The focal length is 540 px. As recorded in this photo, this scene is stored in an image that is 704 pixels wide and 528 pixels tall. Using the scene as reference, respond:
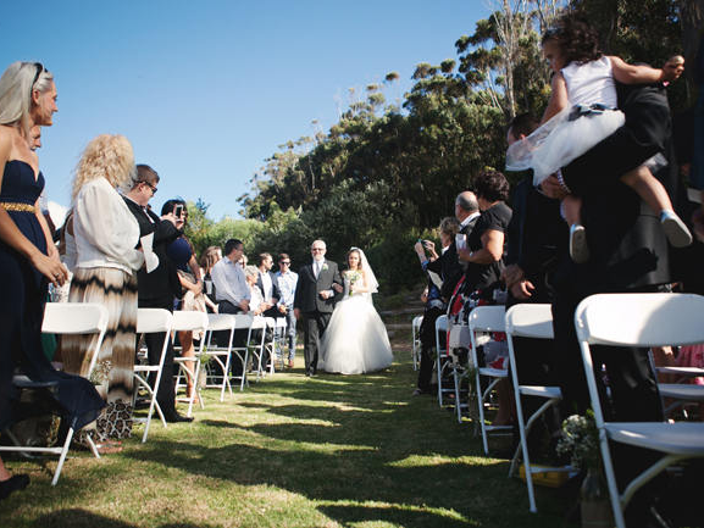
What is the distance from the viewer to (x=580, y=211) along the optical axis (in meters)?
2.40

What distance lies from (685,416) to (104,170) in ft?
13.9

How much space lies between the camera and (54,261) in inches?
120

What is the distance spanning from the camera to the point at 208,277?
10.00 m

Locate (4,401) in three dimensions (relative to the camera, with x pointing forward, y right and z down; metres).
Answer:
(2.82, -1.79, 0.71)

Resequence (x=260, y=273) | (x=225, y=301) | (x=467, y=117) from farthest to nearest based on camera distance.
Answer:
(x=467, y=117) > (x=260, y=273) > (x=225, y=301)

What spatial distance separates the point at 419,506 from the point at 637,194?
1.80m

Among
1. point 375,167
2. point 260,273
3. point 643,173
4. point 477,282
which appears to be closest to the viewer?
point 643,173

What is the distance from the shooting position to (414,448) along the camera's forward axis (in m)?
4.07

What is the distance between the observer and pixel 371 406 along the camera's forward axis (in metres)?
6.30

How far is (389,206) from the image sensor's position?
31.4 meters

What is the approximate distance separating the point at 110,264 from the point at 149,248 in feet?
1.79

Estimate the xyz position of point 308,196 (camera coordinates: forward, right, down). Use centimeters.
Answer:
(5171, -417, -639)

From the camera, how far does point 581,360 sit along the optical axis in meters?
2.50

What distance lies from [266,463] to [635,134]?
2896 millimetres

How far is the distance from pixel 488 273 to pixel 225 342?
5307 millimetres

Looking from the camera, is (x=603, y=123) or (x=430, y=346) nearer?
(x=603, y=123)

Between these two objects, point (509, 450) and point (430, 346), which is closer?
point (509, 450)

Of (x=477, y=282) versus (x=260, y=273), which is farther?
(x=260, y=273)

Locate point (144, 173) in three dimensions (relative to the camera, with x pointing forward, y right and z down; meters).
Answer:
(4.93, -1.87, -0.82)

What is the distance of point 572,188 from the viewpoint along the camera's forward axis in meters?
2.45

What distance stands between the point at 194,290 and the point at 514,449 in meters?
3.79

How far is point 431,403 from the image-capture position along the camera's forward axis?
641 cm
